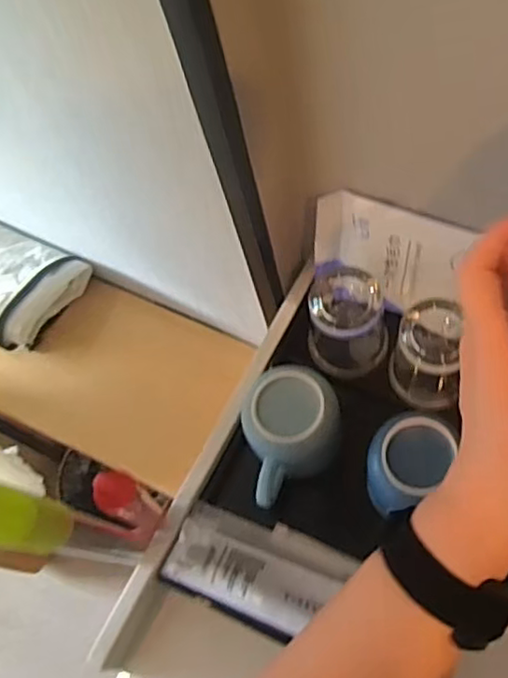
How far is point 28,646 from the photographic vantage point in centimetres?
166.9

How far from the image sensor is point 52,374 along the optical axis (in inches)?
33.11

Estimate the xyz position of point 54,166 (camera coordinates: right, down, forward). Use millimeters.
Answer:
(-187, -169, 650)

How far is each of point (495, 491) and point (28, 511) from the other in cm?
22.8

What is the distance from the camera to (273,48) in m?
0.42

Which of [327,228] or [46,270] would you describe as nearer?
[327,228]

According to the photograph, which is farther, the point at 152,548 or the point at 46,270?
the point at 46,270

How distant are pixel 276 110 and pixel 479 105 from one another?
16.5cm

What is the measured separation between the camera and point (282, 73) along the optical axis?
438 millimetres

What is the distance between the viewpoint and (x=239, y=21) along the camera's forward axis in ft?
1.32

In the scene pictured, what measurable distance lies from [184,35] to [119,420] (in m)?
0.54

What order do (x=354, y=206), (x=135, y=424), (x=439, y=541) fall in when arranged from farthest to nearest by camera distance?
(x=135, y=424) → (x=354, y=206) → (x=439, y=541)

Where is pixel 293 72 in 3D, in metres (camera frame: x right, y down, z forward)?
(0.030, -0.186, 0.439)

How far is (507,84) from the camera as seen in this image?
0.48m

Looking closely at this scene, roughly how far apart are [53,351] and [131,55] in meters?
0.53

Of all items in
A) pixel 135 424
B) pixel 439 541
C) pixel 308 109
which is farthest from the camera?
pixel 135 424

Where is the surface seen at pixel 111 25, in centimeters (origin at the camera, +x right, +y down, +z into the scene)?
(-8.2, -18.8, 39.3)

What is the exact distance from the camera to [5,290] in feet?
2.69

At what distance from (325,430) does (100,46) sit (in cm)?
32.5

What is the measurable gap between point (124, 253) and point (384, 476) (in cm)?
43.3

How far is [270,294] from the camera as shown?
643mm

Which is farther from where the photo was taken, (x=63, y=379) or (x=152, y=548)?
(x=63, y=379)

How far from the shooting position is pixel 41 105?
55.1 cm
